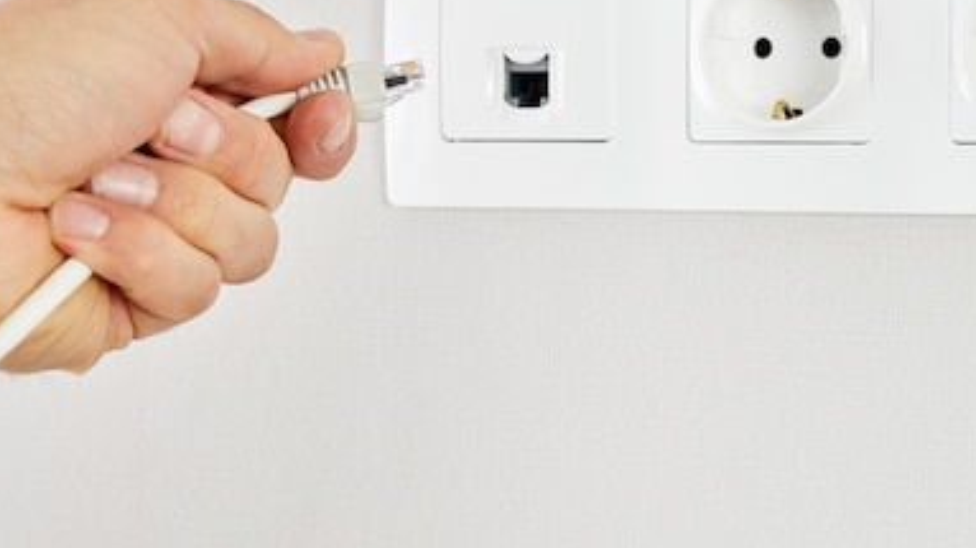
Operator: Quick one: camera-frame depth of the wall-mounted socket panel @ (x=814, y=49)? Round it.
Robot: Looks like 75 cm.
